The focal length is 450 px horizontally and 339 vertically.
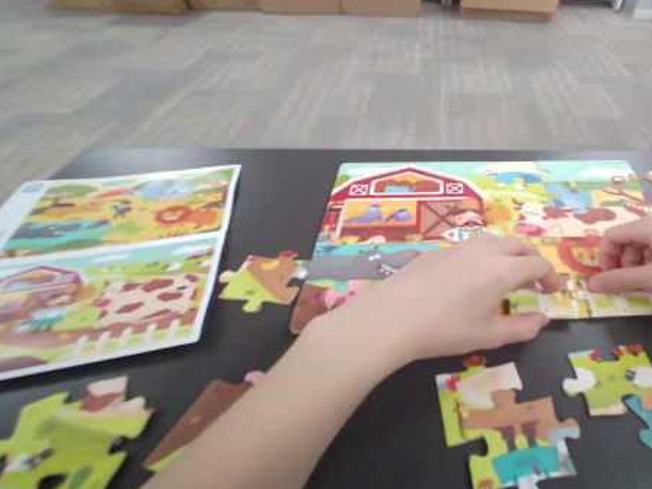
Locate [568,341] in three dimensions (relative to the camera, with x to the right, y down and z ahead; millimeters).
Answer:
(163, 92, 304)

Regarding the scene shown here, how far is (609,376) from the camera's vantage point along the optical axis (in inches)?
10.95

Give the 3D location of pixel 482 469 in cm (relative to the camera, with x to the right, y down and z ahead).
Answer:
(8.5, 15.7, 26.7)

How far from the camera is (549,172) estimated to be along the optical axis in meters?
0.416

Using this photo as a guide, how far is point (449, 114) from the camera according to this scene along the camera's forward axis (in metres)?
1.541

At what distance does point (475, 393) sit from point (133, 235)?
12.79 inches

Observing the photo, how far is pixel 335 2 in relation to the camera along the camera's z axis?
2289 mm

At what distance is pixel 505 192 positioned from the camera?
1.332 feet

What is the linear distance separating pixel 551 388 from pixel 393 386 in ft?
0.324

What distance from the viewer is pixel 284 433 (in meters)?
0.242

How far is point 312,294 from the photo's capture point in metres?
0.369

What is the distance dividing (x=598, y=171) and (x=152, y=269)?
409 mm

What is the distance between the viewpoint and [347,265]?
0.387 meters

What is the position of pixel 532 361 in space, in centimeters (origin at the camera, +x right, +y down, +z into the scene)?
(13.3, 10.4, 30.0)

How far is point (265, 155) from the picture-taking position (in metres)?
1.536
